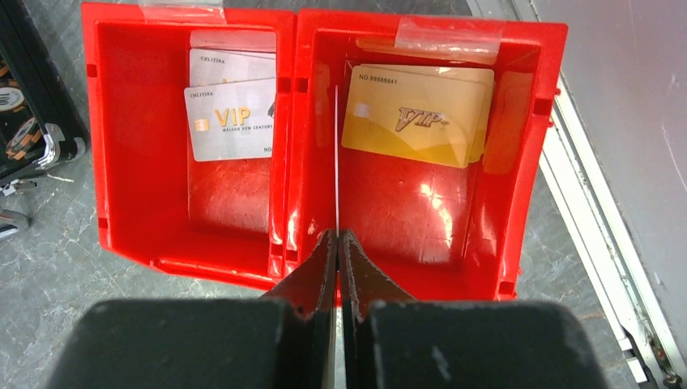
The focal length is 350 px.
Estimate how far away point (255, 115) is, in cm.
25.0
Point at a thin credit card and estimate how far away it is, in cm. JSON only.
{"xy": [230, 109], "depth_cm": 25.2}
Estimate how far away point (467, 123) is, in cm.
22.2
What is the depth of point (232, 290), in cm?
30.0
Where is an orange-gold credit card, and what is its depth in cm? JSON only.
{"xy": [413, 113], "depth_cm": 22.7}
